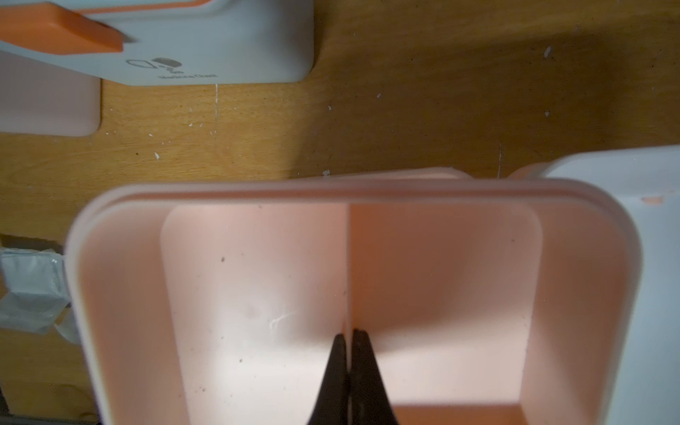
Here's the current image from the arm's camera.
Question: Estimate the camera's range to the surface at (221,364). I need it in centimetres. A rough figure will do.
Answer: Depth: 10 cm.

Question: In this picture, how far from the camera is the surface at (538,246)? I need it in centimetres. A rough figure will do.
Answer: 9 cm.

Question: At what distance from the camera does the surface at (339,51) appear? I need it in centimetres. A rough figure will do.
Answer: Estimated at 22 cm.

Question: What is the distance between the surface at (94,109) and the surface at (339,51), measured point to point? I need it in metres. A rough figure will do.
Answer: The distance is about 0.27 m.

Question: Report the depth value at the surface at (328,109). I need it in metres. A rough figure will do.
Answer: The camera is 0.23 m from the surface at (328,109).

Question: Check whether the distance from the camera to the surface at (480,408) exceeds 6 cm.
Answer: yes

